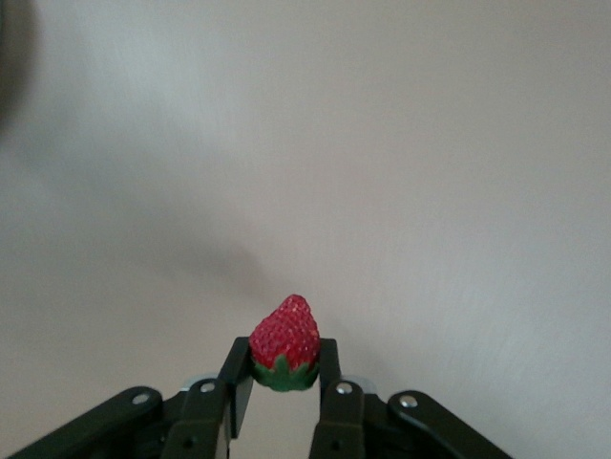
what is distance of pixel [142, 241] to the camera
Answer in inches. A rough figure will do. 10 inches
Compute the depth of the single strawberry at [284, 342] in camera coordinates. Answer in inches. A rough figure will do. 6 inches
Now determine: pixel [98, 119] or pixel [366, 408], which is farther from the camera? pixel [98, 119]
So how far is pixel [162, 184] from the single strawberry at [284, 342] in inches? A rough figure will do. 6 inches
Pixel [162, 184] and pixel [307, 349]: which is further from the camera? pixel [162, 184]
